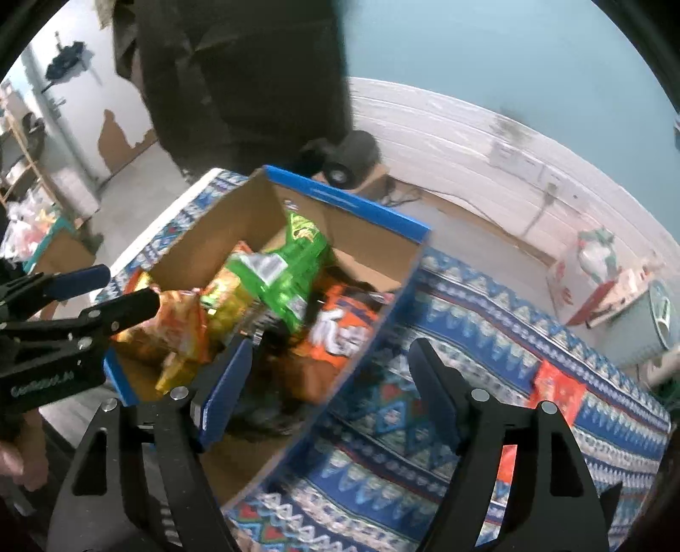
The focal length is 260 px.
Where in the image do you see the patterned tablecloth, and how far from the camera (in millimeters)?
(467,339), 255 millimeters

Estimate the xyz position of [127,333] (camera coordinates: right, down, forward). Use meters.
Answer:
(-0.197, 0.057, 0.196)

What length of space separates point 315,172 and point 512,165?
0.650 metres

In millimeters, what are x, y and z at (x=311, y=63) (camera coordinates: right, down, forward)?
(-49, -600, 562)

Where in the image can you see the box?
(322,199)

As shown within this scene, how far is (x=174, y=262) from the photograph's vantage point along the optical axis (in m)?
0.264

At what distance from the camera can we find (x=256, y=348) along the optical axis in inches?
8.51

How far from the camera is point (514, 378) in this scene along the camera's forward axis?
0.232 meters

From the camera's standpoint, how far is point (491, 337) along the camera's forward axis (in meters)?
0.255

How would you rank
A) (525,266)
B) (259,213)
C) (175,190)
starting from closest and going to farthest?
(259,213)
(525,266)
(175,190)

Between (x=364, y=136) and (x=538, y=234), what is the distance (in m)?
0.687

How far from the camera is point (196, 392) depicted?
0.072 metres

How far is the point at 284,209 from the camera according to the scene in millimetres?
370

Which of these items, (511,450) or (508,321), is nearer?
(511,450)

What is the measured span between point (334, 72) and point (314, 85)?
3.77 inches

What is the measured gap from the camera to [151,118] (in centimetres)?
52.6

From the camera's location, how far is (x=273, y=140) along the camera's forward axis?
65.9cm

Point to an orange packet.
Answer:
[555, 392]

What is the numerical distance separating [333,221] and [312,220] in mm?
43

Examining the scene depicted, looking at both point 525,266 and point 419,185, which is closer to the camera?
point 525,266
